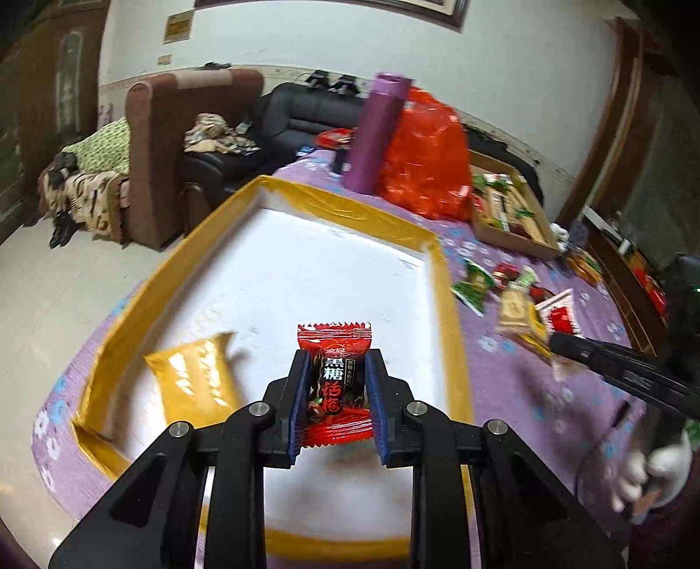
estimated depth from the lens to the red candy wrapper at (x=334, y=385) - 11.4 cm
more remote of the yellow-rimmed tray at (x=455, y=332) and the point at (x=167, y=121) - the point at (x=167, y=121)
